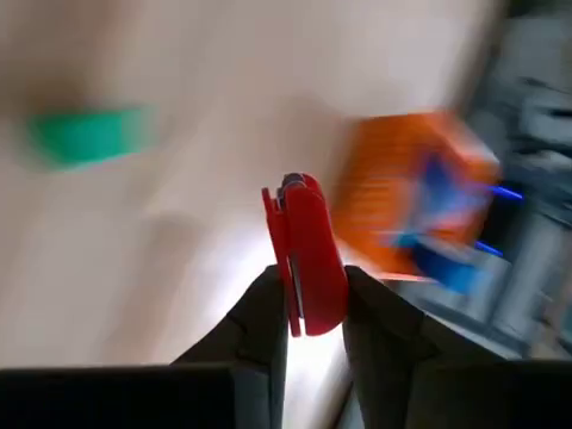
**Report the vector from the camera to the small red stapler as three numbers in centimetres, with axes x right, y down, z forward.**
(0.6, 0.9, 9.0)

